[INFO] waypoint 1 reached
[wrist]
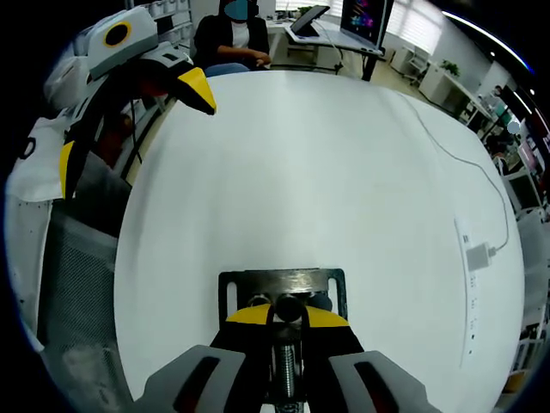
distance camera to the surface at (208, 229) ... 20.6 centimetres.
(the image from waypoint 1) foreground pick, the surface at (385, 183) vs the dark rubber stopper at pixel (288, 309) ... The dark rubber stopper at pixel (288, 309).
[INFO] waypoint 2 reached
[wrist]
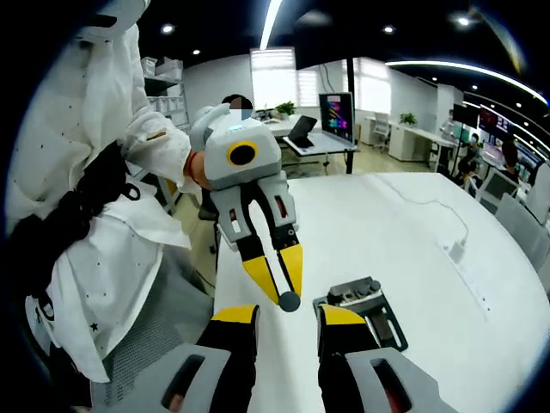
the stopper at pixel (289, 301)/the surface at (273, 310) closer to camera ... The stopper at pixel (289, 301).
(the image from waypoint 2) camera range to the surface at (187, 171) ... 24.8 centimetres.
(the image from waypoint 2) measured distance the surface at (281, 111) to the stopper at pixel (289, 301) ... 308.1 centimetres.
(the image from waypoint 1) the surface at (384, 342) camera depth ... 16.0 centimetres.
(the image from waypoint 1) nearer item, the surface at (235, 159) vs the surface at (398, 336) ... The surface at (398, 336).
